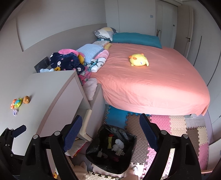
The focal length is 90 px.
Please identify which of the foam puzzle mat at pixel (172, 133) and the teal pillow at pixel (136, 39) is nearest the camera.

The foam puzzle mat.

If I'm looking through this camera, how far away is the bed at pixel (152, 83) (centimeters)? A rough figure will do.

About 69cm.

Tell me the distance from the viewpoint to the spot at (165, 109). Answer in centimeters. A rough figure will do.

About 79cm.

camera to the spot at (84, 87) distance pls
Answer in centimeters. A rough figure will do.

About 66cm.

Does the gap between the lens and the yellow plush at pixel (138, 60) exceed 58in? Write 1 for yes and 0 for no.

0

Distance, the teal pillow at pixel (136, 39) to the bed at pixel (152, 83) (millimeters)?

About 1263mm.

